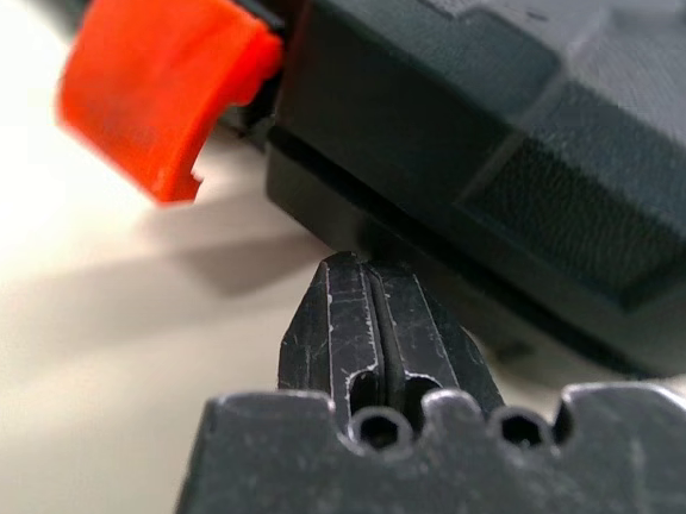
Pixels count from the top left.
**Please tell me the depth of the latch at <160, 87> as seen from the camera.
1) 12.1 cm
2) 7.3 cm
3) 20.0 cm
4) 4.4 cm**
2

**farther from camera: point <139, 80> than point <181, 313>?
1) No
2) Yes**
1

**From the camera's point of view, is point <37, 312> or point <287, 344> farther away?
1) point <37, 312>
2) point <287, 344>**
1

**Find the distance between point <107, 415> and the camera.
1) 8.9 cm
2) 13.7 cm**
1

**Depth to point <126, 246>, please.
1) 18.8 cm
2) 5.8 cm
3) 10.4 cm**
3

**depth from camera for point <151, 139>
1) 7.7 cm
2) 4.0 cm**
1

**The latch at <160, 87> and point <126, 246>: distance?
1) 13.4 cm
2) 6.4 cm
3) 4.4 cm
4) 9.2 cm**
3

